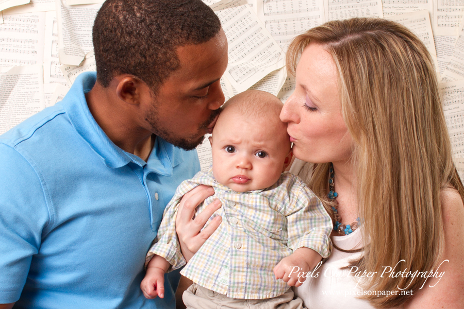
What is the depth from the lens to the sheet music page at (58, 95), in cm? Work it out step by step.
Edge pixels: (45, 105), (69, 87)
Physical size across the view ≈ 21.2 cm
Size in the image = sqrt((69 - 45)^2 + (105 - 87)^2) = 30 px
Focal length ≈ 340 px
Depth = focal length * physical size / size in the image = 340 * 21.2 / 30 = 240.3 cm
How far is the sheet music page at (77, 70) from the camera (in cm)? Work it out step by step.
Edge pixels: (64, 76), (95, 60)
Physical size across the view ≈ 24.7 cm
Size in the image = sqrt((95 - 64)^2 + (76 - 60)^2) = 35 px
Depth = focal length * physical size / size in the image = 340 * 24.7 / 35 = 239.9 cm
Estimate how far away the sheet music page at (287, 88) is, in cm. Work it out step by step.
Edge pixels: (294, 77), (281, 101)
Physical size across the view ≈ 20.1 cm
Size in the image = sqrt((294 - 281)^2 + (101 - 77)^2) = 27 px
Depth = focal length * physical size / size in the image = 340 * 20.1 / 27 = 253.1 cm
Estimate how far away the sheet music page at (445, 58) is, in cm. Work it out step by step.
Edge pixels: (441, 35), (441, 76)
Physical size across the view ≈ 29.9 cm
Size in the image = 76 - 35 = 41 px
Depth = focal length * physical size / size in the image = 340 * 29.9 / 41 = 248.0 cm
